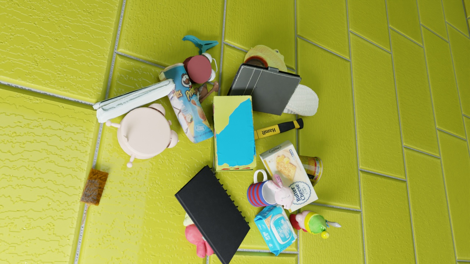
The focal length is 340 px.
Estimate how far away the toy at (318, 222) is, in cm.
107.6
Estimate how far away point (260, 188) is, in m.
0.996
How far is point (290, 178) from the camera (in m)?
1.034
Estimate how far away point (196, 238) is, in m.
0.883
